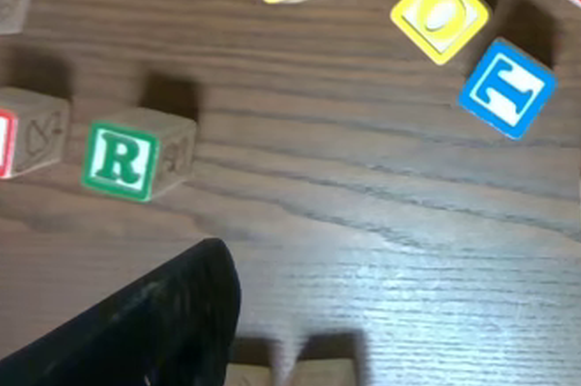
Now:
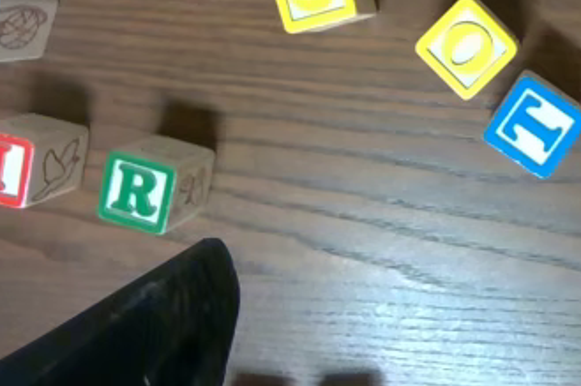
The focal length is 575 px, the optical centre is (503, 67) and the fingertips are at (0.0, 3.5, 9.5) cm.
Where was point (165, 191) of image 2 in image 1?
[149, 158]
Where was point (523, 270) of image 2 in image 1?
[498, 230]
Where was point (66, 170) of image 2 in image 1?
[48, 142]
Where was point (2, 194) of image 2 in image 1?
out of view
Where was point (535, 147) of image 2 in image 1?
[508, 109]
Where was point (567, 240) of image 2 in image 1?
[540, 201]
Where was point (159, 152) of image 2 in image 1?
[141, 123]
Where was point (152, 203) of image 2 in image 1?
[136, 171]
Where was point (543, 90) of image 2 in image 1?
[513, 55]
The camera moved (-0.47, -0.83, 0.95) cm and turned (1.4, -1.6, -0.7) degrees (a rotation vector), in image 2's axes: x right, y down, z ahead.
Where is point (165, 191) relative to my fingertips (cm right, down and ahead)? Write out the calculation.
Match in image 1: (149, 158)
Lens distortion: small
With the camera's turn undone = (149, 158) rotated by (-1.4, 1.6, 0.7) degrees = (168, 167)
Disparity in y = 167 − 191 = -24 px
Pixels from centre = 167 − 67 = 100 px
Depth = (focal length × move down − pixels from centre × move ahead) ÷ disparity = (575 × (-0.83) − 100 × 0.95) ÷ (-24) = (-477.25 − 95) ÷ (-24) = -572.25 ÷ (-24) = 23.8 cm
Right of the camera = (x − centre x) × depth ÷ focal length = (165 − 503) × 23.8 ÷ 575 = -14.0 cm
Down from the camera = (y − centre y) × depth ÷ focal length = (191 − 67) × 23.8 ÷ 575 = 5.1 cm
Offset = (right, down, depth) − fingertips = (-14.0, 5.1, 23.8) − (0.0, 3.5, 9.5) = (-14.0, 1.6, 14.3) cm
Would the fingertips close on that exact spot? no
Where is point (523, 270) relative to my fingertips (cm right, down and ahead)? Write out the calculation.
Match in image 1: (498, 230)
Lens distortion: small
With the camera's turn undone = (498, 230) rotated by (-1.4, 1.6, 0.7) degrees = (512, 245)
Disparity in y = 245 − 270 = -25 px
Pixels from centre = 245 − 67 = 178 px
Depth = (focal length × move down − pixels from centre × move ahead) ÷ disparity = (575 × (-0.83) − 178 × 0.95) ÷ (-25) = (-477.25 − 169.1) ÷ (-25) = -646.35 ÷ (-25) = 25.9 cm
Right of the camera = (x − centre x) × depth ÷ focal length = (523 − 503) × 25.9 ÷ 575 = 0.9 cm
Down from the camera = (y − centre y) × depth ÷ focal length = (270 − 67) × 25.9 ÷ 575 = 9.1 cm
Offset = (right, down, depth) − fingertips = (0.9, 9.1, 25.9) − (0.0, 3.5, 9.5) = (0.9, 5.6, 16.4) cm
Would the fingertips close on that exact spot? no
